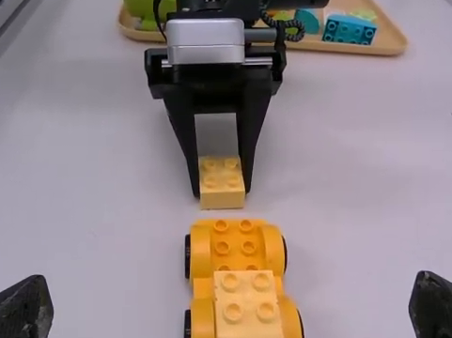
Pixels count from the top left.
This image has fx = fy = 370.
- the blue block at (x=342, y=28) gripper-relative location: 14.0 cm right, then 1.9 cm up, then 41.9 cm forward.
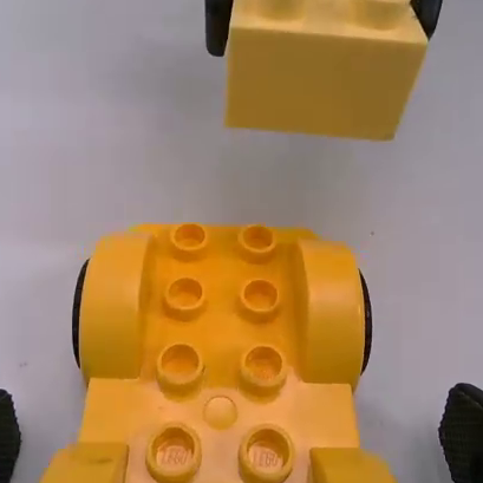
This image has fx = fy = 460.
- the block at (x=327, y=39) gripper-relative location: 1.6 cm right, then 7.0 cm up, then 1.2 cm forward.
